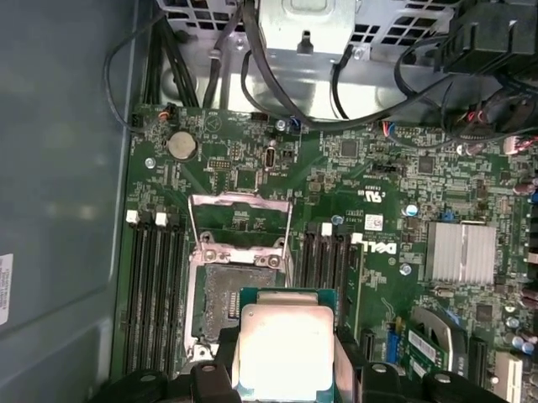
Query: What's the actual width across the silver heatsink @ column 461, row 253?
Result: 0.047 meters
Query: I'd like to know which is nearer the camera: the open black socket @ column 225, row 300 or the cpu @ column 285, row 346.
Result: the cpu
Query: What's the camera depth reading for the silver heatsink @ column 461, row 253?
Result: 0.234 meters
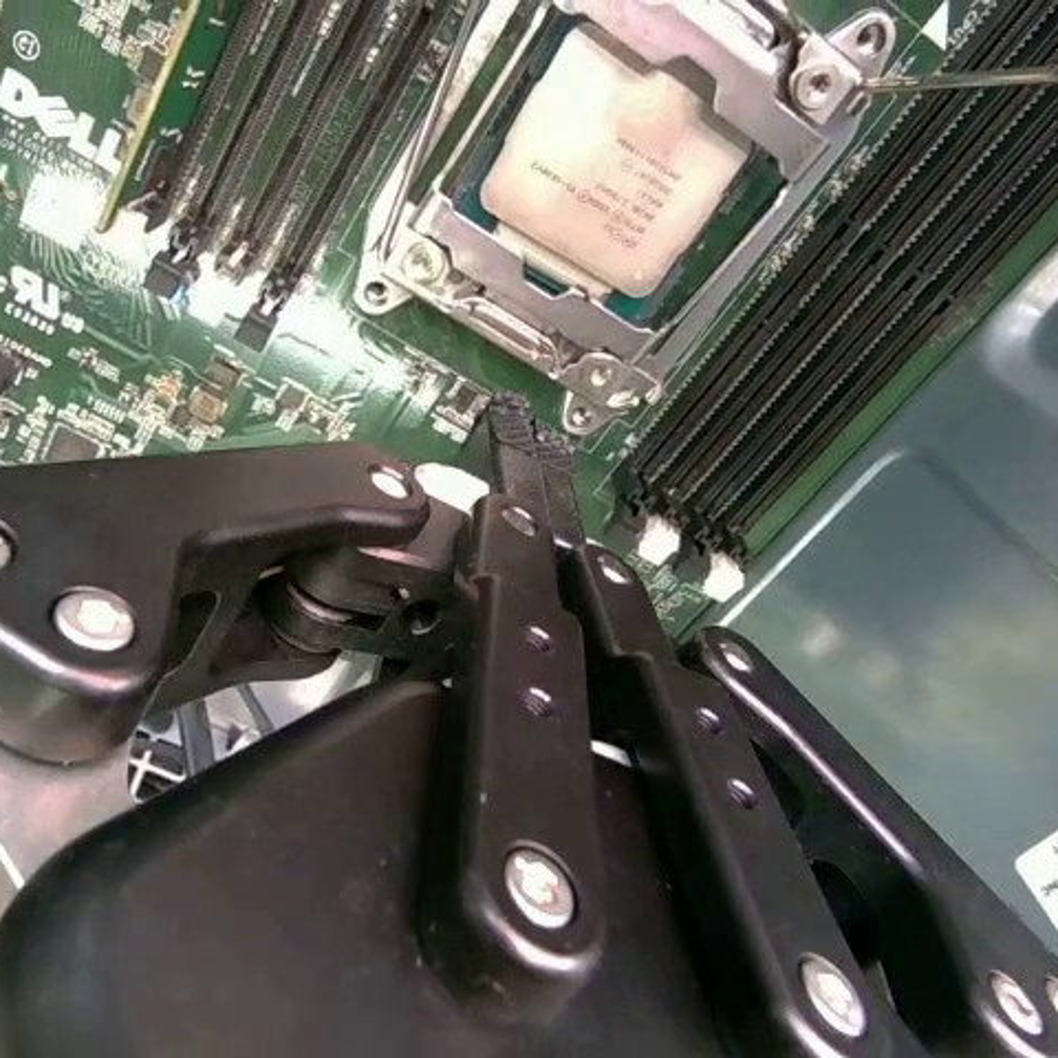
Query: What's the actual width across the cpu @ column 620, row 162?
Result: 0.043 meters
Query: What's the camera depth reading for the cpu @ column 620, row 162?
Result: 0.171 meters
